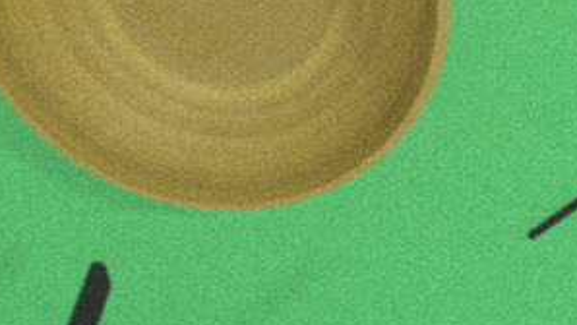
Centering the tool tip on the bowl seen at (x=202, y=6) calls for a sideways translation of 4.3 cm left.
Projected onto the approach axis, the distance from the fingertips to the bowl seen at (x=202, y=6) comes to 7.8 cm.
